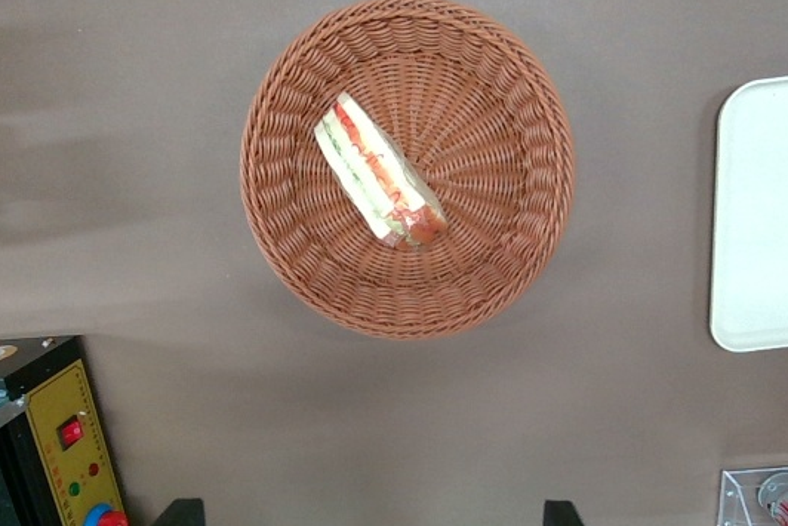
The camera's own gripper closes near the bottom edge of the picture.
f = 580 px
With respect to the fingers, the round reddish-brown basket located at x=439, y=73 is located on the right.
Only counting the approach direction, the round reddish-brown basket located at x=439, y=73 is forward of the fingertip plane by 39.2cm.
